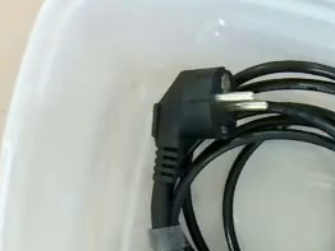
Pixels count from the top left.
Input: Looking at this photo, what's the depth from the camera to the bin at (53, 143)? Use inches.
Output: 8.3 inches
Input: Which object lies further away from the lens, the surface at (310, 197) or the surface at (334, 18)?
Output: The surface at (310, 197)
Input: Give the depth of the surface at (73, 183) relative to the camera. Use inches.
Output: 10.3 inches
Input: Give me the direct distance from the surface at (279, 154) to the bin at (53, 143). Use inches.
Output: 5.7 inches
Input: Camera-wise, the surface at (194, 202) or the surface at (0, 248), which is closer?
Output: The surface at (0, 248)
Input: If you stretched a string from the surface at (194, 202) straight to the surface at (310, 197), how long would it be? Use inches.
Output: 2.9 inches
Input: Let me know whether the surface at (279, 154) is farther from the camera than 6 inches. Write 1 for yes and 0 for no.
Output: 1
